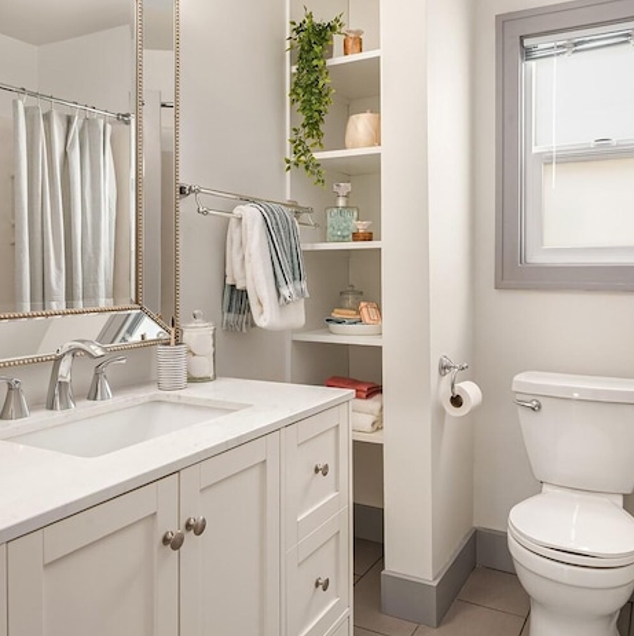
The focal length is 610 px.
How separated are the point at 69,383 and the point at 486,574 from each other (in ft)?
5.97

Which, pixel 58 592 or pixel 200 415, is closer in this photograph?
pixel 58 592

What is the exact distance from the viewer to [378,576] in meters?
2.45

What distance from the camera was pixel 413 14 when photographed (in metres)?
1.94

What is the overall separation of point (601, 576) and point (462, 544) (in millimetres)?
804

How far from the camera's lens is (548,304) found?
7.70ft

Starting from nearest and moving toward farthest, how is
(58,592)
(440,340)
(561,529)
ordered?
(58,592), (561,529), (440,340)

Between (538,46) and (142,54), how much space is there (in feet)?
5.16

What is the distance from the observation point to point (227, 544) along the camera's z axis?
1180 mm

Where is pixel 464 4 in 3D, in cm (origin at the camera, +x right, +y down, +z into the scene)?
(56, -120, 226)

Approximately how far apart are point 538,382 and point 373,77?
1.33 metres

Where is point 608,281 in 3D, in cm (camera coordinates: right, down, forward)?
(107, -14, 222)

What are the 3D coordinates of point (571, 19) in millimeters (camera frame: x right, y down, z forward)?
(957, -1119, 2216)

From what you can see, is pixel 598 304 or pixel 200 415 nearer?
pixel 200 415

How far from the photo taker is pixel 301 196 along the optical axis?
2.43 meters

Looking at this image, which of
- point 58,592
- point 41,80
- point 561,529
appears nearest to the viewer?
point 58,592

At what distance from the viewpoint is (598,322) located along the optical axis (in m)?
2.26

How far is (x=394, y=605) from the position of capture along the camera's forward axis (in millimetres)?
2168

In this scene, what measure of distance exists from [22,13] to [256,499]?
1168 mm

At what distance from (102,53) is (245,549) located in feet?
4.02

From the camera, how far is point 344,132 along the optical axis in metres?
2.71

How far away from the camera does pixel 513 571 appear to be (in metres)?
2.45

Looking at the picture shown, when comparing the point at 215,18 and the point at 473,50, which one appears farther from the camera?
the point at 473,50
